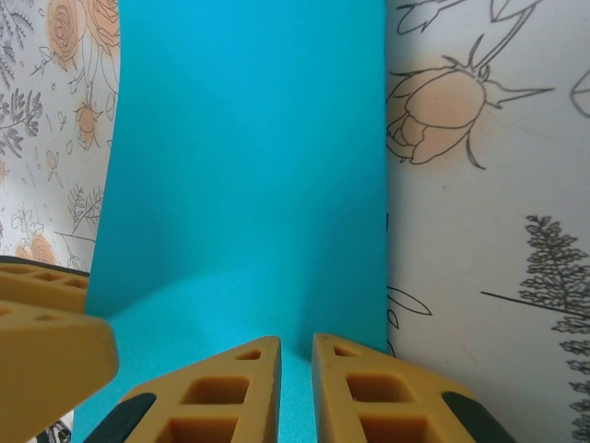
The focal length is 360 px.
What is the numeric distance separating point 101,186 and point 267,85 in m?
0.101

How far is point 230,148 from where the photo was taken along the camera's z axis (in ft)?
0.319

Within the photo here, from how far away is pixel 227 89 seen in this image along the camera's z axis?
0.094 meters

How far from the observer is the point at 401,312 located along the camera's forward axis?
0.077m

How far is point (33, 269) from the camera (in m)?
0.131

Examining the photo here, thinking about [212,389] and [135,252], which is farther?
[135,252]

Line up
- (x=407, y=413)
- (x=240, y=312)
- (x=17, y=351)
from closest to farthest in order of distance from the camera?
(x=407, y=413)
(x=17, y=351)
(x=240, y=312)

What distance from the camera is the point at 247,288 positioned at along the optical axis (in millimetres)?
102

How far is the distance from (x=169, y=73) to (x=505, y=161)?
91 mm

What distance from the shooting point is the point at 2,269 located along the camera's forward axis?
124 mm

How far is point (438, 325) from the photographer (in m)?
0.073

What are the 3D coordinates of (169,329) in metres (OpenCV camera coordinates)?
(-0.044, 0.038, 0.125)

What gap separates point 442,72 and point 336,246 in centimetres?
4.1

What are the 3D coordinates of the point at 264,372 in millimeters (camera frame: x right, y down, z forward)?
(-6, 30, 72)

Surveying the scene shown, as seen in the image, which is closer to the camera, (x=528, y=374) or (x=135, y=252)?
(x=528, y=374)

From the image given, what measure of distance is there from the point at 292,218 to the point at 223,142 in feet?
0.095

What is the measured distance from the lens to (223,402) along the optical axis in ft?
0.242

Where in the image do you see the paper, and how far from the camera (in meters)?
[249,166], 0.095 meters
